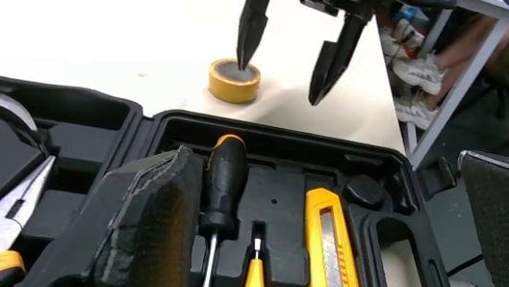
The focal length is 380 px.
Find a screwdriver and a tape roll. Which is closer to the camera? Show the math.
Screwdriver: at (226, 169), depth ≈ 24.2 cm
Tape roll: at (231, 84), depth ≈ 33.5 cm
Comparison: 24.2 < 33.5
Answer: screwdriver
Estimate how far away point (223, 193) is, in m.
0.23
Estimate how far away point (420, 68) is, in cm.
135.5
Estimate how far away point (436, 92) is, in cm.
138.6
